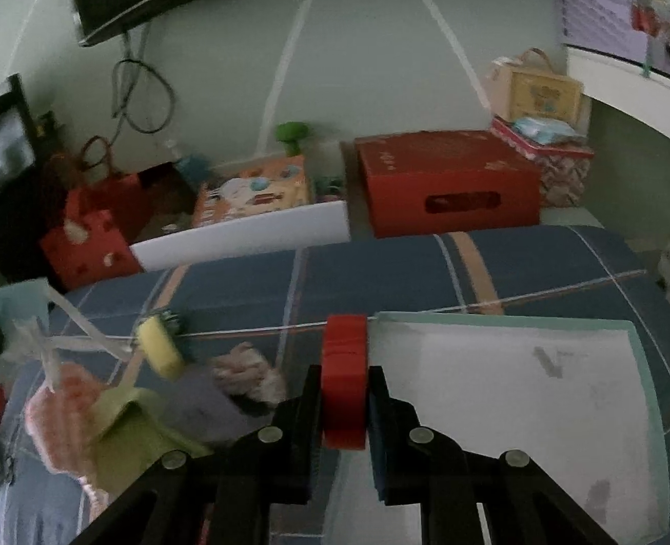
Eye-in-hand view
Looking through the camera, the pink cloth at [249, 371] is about 26.9 centimeters away.
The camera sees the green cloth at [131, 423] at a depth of 17.5 centimeters.
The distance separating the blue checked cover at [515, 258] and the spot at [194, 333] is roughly 42.7 centimeters.
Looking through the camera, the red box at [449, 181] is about 50.1 centimeters away.
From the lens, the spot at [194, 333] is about 36.2 centimeters away.
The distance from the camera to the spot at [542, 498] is 4.6 centimeters.
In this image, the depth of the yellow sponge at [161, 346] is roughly 22.6 centimeters.
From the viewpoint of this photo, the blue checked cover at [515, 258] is 37.2 centimeters away.
